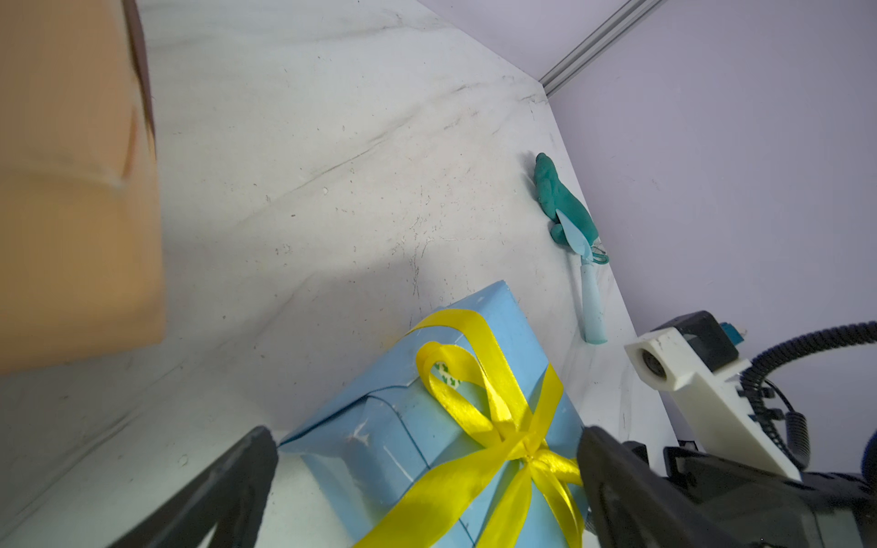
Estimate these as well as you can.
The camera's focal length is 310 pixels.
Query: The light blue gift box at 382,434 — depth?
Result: Roughly 11.9 centimeters from the viewpoint.
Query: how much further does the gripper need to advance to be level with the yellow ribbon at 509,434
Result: 3.7 centimeters ahead.
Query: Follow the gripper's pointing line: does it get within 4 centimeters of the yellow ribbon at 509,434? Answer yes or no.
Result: No.
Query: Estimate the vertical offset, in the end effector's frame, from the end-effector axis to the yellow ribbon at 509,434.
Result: It's 4.6 centimeters down in the gripper's frame.
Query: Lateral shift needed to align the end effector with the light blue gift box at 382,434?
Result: Something like 1.9 centimeters to the left.
